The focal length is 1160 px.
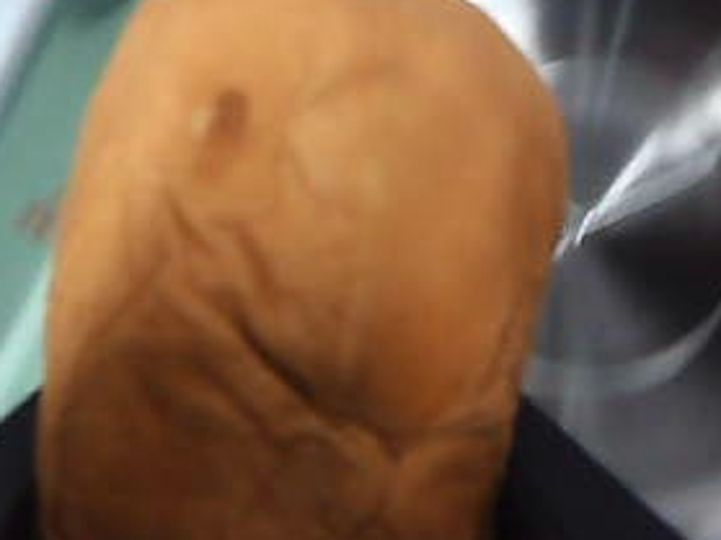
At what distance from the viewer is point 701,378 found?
0.250 m

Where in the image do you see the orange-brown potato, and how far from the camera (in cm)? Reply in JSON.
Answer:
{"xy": [298, 344], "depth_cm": 9.1}

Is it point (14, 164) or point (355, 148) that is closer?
point (355, 148)

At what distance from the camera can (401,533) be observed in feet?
0.304

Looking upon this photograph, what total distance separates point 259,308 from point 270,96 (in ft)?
0.057

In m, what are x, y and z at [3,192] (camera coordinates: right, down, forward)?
(-0.072, -0.015, 0.231)

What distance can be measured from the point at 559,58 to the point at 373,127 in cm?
15.9

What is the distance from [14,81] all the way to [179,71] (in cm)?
12.0

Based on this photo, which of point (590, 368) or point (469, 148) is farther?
point (590, 368)

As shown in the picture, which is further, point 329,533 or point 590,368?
point 590,368

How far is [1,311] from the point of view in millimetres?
239

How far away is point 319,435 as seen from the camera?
91 millimetres

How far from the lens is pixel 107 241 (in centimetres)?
9.4

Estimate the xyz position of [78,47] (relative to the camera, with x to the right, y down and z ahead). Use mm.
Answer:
(-57, -44, 228)

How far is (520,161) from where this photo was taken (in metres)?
0.097

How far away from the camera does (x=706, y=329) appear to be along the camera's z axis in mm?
250

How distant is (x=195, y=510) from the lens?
92 millimetres

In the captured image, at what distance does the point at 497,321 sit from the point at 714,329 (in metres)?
0.166
